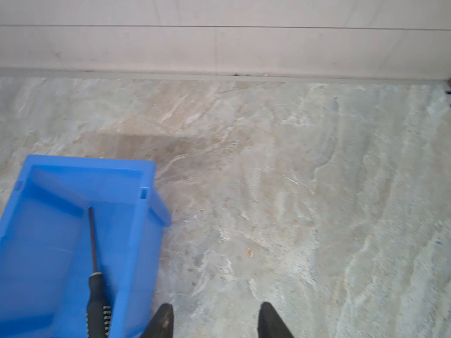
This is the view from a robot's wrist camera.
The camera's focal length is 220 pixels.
To point right at the bin at (21, 325), I need to shift 223 millimeters left and 159 millimeters down.
The straight-line distance between the gripper tips and the screwdriver at (99, 310) is 247 millimeters.
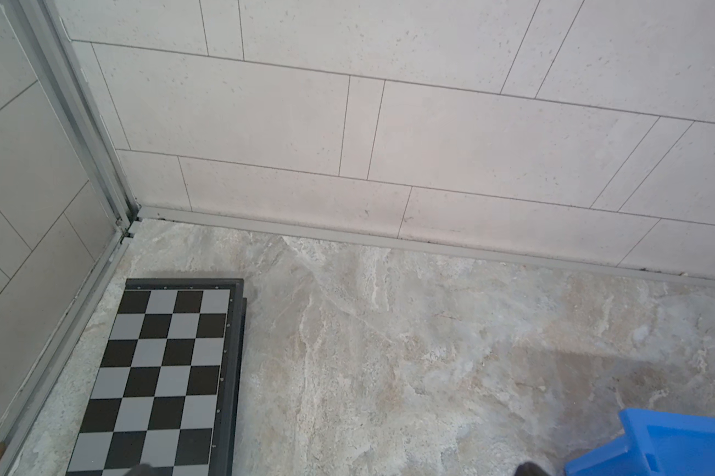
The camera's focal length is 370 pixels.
The straight-line distance between the gripper tips and the chessboard at (162, 404) is 284 millimeters.
